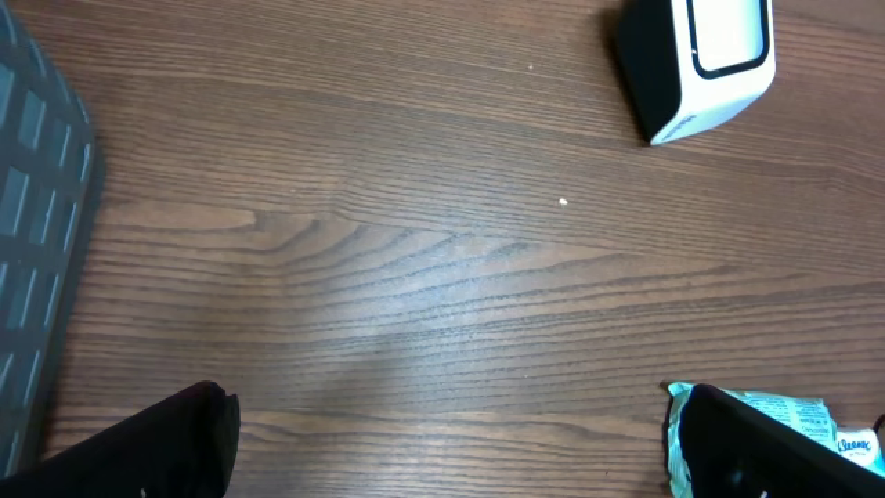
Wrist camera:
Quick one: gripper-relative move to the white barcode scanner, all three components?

right by 17.2cm, up by 6.6cm, forward by 26.4cm

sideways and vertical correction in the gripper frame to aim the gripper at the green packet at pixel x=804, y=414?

right by 26.1cm, down by 17.6cm

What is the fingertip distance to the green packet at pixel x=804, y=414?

35.6cm

